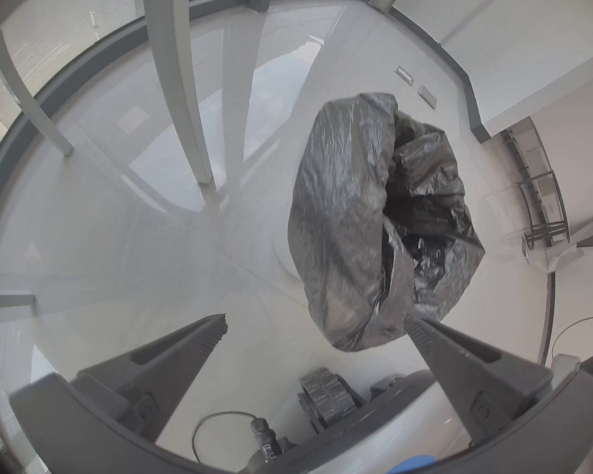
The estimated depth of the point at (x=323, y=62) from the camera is 19.4 inches.
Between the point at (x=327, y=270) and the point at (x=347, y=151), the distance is 3.2 inches.
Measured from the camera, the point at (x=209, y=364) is 11.4 inches away.
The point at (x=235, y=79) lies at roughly 15.1 inches from the camera.
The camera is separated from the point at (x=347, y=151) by 4.7 inches.
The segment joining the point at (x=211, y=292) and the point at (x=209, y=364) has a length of 5.3 inches.
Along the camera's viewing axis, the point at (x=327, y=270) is 4.5 inches out.
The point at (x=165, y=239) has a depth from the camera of 11.8 inches.
